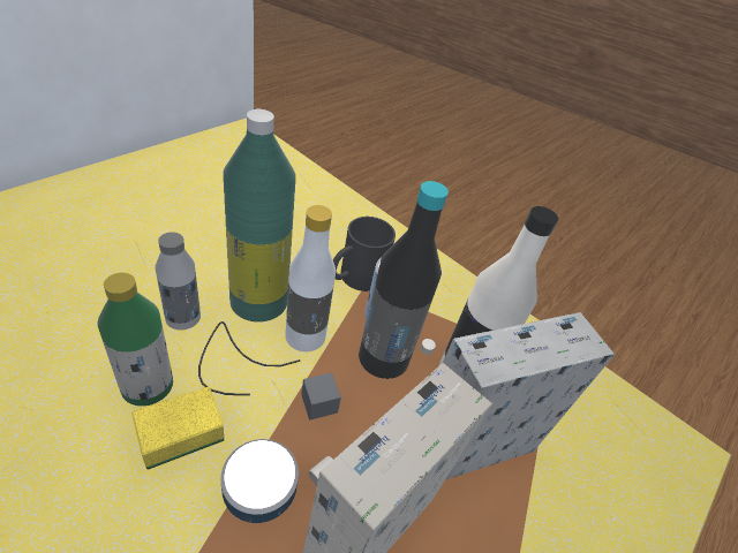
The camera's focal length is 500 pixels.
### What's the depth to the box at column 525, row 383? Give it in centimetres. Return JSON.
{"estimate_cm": 48.7}

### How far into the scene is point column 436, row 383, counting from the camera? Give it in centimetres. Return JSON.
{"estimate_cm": 45.2}

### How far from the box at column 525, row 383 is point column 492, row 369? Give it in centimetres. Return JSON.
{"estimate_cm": 3.9}

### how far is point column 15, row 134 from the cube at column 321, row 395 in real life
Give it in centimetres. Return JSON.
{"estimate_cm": 67.7}

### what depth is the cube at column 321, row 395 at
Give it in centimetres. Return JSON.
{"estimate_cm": 63.4}

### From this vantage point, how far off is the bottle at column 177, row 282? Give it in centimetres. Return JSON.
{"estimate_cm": 65.2}

